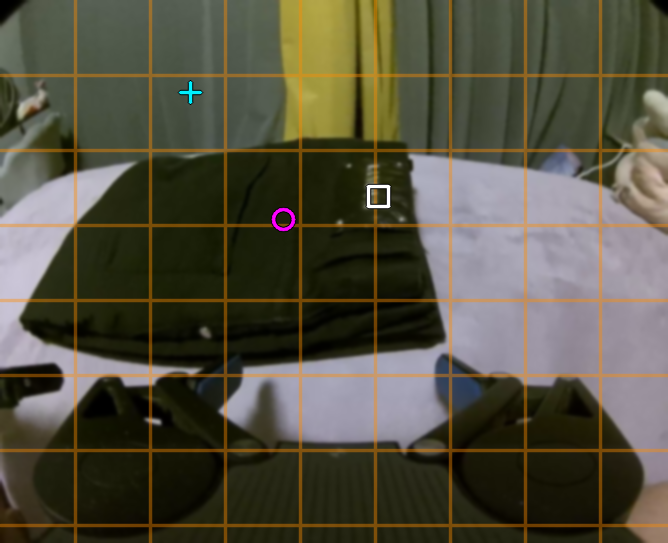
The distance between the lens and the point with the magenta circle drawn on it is 22.3 cm.
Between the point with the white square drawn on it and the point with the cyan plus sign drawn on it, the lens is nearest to the point with the white square drawn on it.
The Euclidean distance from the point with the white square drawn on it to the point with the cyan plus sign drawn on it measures 112.5 cm.
